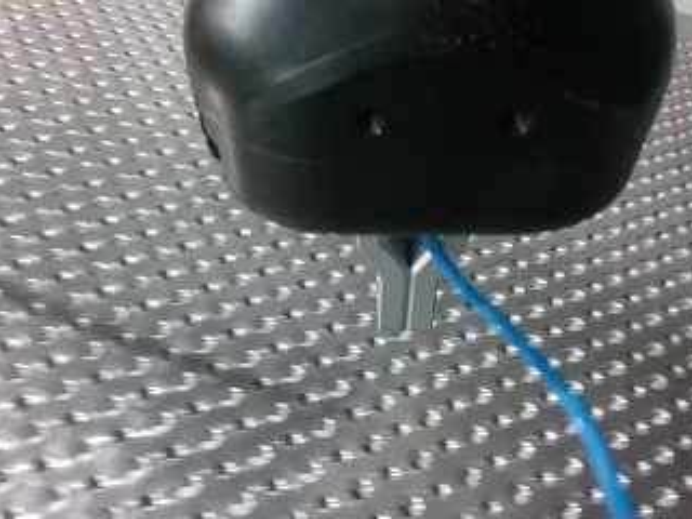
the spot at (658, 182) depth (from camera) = 423 millimeters
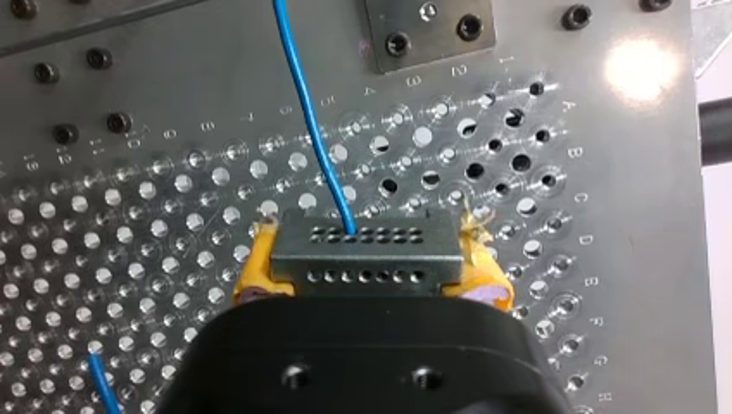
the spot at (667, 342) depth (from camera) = 240 millimeters
